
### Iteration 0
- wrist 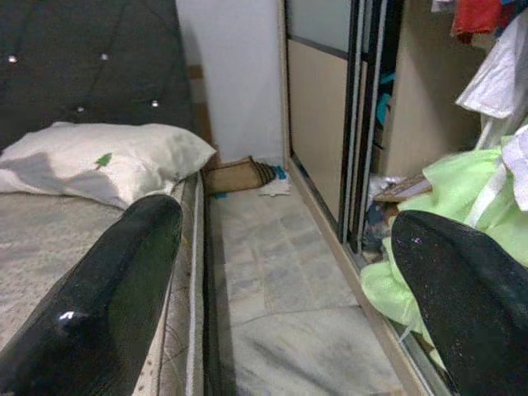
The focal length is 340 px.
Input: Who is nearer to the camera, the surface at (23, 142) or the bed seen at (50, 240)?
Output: The bed seen at (50, 240), I think.
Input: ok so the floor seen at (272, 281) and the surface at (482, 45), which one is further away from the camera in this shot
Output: The floor seen at (272, 281), it's more distant.
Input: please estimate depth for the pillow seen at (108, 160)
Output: 88.7 centimetres.

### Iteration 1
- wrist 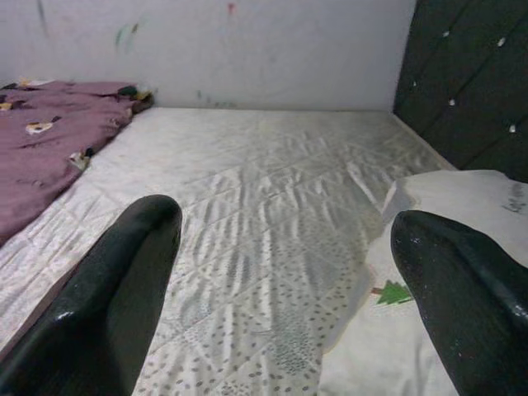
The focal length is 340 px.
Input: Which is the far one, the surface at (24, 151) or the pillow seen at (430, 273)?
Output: The surface at (24, 151) sits farther back.
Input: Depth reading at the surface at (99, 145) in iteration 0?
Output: Looks like 92.1 centimetres.
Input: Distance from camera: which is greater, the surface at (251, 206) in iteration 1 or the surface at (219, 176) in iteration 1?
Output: The surface at (219, 176) in iteration 1 is more distant.
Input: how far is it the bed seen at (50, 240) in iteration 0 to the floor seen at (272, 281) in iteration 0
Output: Around 69.4 centimetres.
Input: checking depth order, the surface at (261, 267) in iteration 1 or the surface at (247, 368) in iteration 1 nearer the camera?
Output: The nearer one is the surface at (247, 368) in iteration 1.
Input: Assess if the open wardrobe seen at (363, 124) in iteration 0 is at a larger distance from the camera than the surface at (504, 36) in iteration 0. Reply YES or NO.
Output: YES.
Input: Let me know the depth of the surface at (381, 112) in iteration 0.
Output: I'd say 104.5 centimetres.
